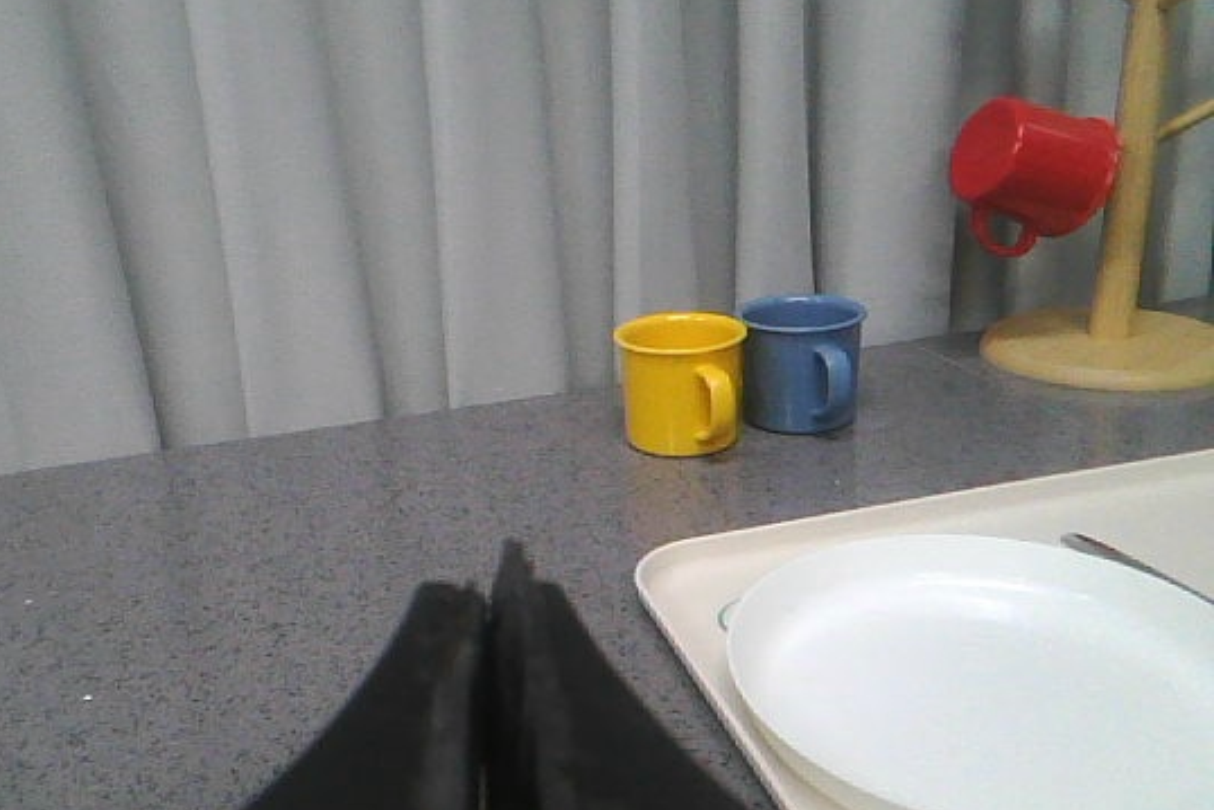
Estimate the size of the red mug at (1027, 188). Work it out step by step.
Real span: about 9.7 cm
Edge pixels: (1011, 255), (1047, 109)
Apparent span = sqrt((1047 - 1011)^2 + (255 - 109)^2) = 150 px
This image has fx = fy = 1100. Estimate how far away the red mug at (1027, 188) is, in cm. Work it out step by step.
Depth = focal length * real span / apparent span = 1100 * 9.7 / 150 = 71.1 cm
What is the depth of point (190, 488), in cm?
67.4
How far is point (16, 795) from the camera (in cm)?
41.2
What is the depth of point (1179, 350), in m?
0.726
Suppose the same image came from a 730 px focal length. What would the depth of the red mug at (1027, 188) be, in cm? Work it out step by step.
Depth = focal length * real span / apparent span = 730 * 9.7 / 150 = 47.2 cm
